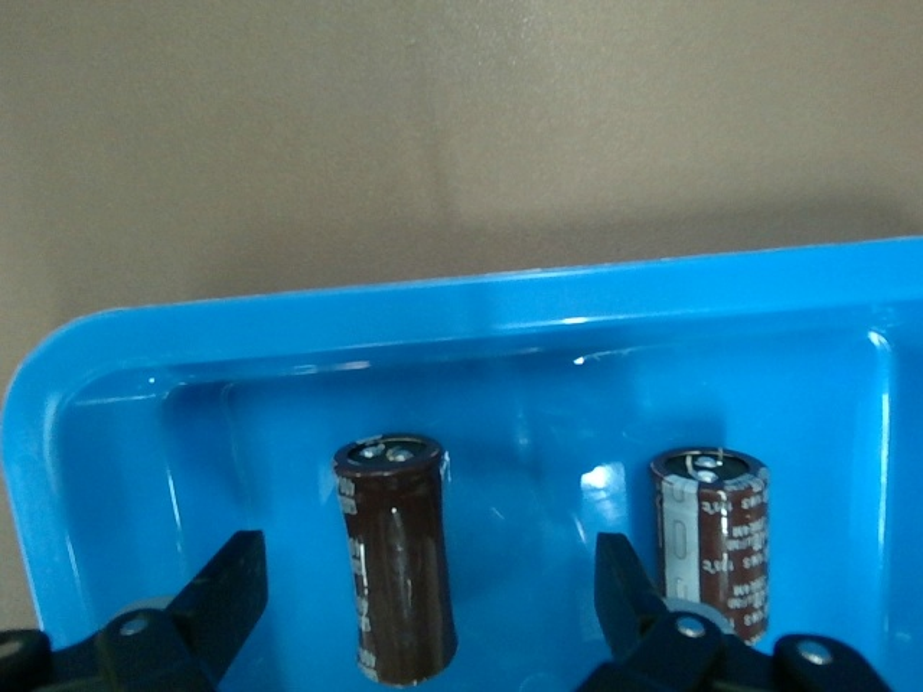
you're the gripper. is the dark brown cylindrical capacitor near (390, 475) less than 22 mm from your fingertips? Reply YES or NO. NO
